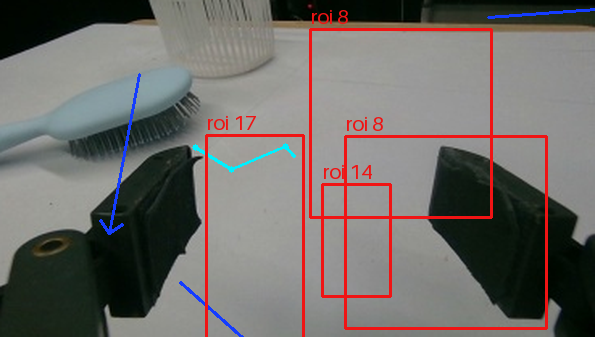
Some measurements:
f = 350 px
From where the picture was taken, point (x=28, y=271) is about 57 millimeters away.
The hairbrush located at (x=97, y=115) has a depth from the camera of 243 millimeters.
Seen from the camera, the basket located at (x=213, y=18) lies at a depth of 323 millimeters.
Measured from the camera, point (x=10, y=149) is 296 millimeters away.
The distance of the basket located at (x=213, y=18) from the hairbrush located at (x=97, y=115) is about 146 millimeters.
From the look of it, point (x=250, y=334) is 147 millimeters from the camera.
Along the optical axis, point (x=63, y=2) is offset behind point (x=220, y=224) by 918 millimeters.
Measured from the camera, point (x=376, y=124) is 263 millimeters away.
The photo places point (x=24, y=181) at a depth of 253 millimeters.
